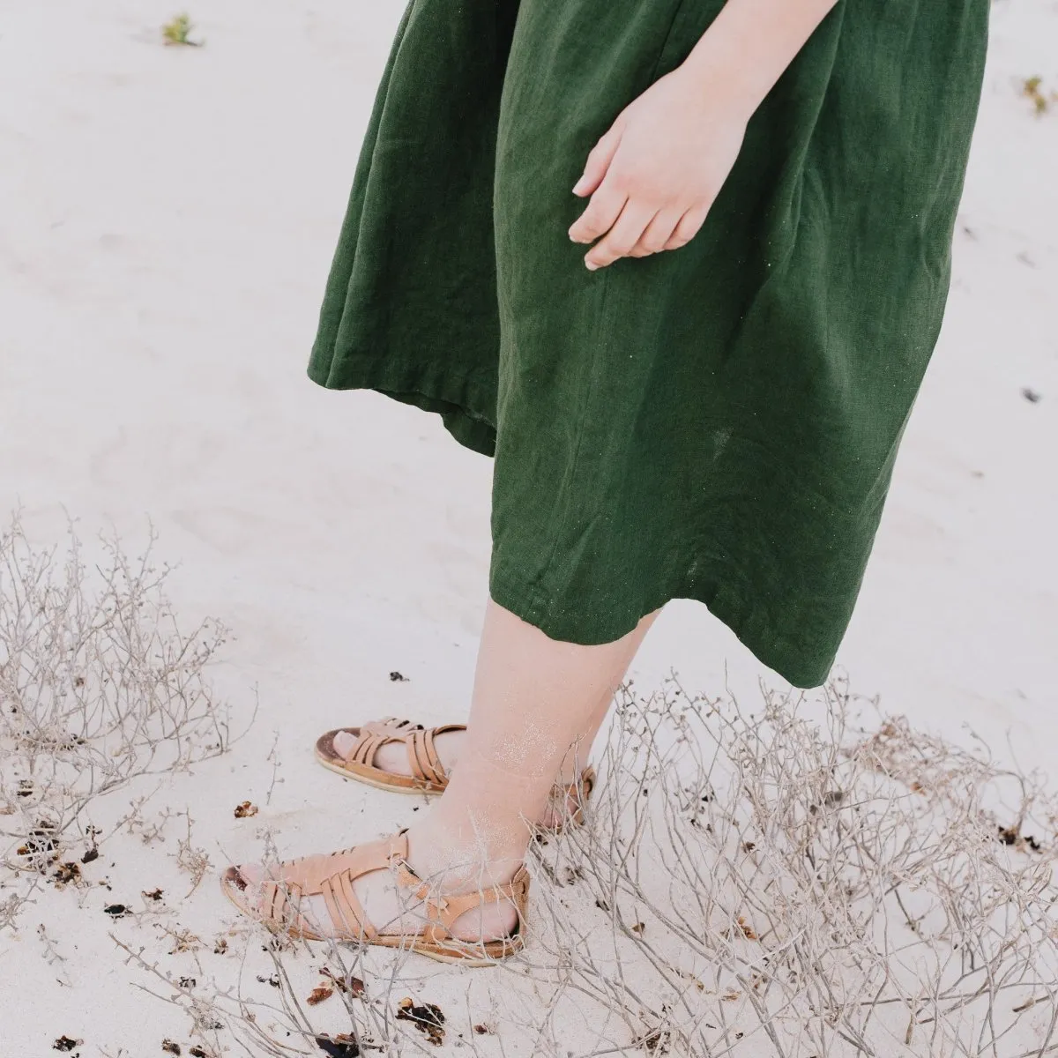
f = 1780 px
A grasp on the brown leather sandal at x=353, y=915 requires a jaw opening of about 0.08 meters.
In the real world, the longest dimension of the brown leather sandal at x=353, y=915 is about 0.25 meters.
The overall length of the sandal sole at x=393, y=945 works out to 0.24 meters.
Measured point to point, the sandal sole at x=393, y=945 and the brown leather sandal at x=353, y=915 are 0.04 meters apart.
